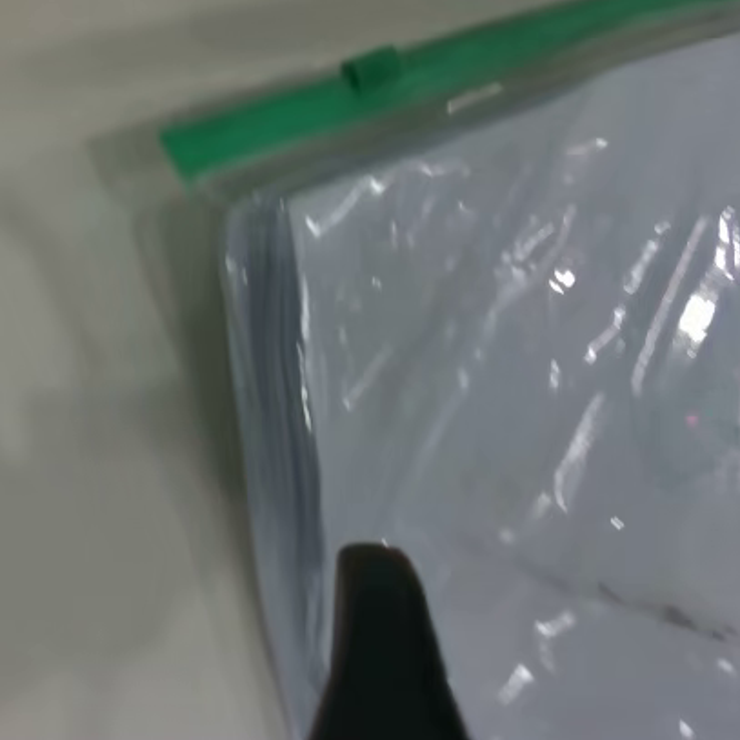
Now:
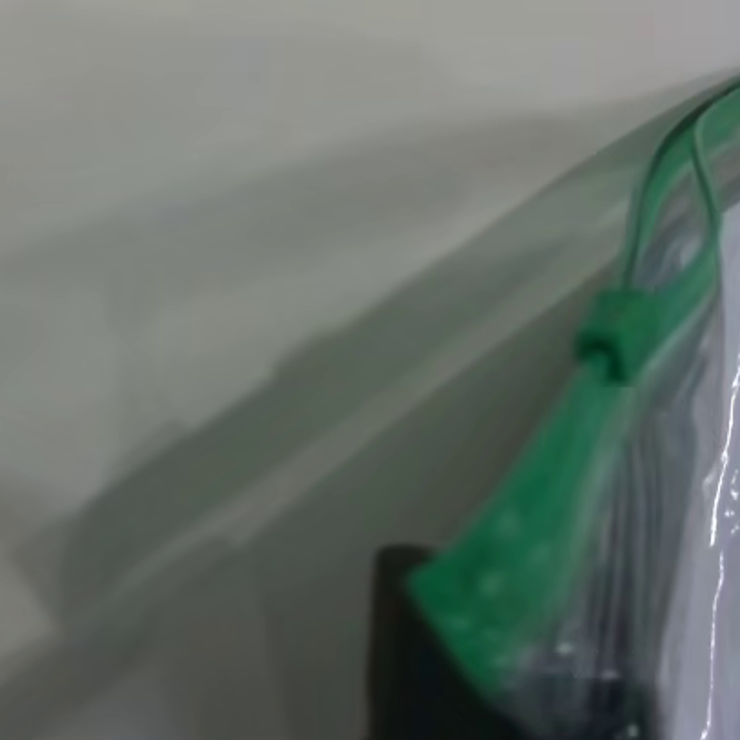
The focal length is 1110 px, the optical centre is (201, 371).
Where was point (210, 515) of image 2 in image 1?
[226, 196]
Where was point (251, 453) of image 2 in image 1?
[260, 166]
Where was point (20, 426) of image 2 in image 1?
[120, 117]
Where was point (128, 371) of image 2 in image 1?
[190, 100]
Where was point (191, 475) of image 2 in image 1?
[219, 170]
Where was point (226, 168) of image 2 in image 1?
out of view
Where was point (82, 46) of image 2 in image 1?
out of view
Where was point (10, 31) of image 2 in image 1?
out of view
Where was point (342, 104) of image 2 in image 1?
out of view
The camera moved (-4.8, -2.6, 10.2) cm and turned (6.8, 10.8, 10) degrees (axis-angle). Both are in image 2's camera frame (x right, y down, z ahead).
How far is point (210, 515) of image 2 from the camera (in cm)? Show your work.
Match in image 1: (226, 196)
Lens distortion: small
Without the rotation = (226, 196) rotated by (-6.8, -10.8, -10) degrees = (-3, 344)
Parallax in x = -3 - 210 = -213 px
Pixels from centre = -3 - 201 = -204 px
Depth = (focal length * move right - pixels from centre * move ahead) / parallax = (1110 * (-4.8) - (-204) * 10.2) / (-213) = (-5328 - (-2080.8)) / (-213) = -3247.2 / (-213) = 15.2 cm
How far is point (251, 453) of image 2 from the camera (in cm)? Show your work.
Match in image 1: (260, 166)
Lens distortion: small
Without the rotation = (260, 166) rotated by (-6.8, -10.8, -10) degrees = (26, 309)
Parallax in x = 26 - 251 = -225 px
Pixels from centre = 26 - 201 = -175 px
Depth = (focal length * move right - pixels from centre * move ahead) / parallax = (1110 * (-4.8) - (-175) * 10.2) / (-225) = (-5328 - (-1785)) / (-225) = -3543 / (-225) = 15.7 cm
